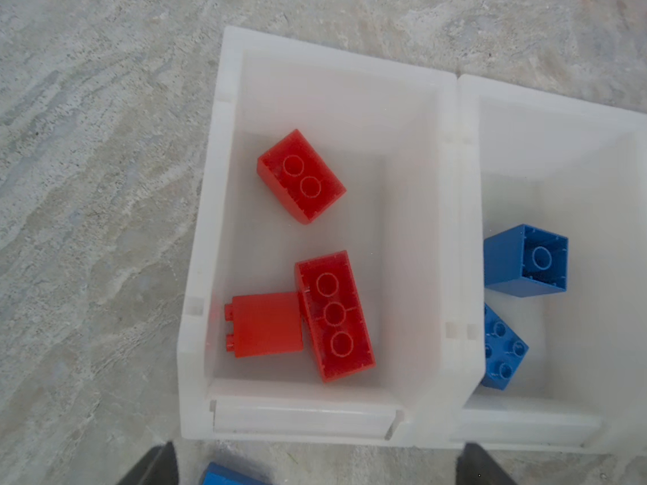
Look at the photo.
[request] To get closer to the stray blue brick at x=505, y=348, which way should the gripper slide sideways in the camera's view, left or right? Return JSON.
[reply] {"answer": "right"}
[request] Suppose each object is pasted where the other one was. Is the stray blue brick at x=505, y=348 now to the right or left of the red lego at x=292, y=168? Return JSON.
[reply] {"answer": "left"}
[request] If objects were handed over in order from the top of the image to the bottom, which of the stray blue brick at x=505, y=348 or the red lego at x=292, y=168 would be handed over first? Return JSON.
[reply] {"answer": "the red lego"}
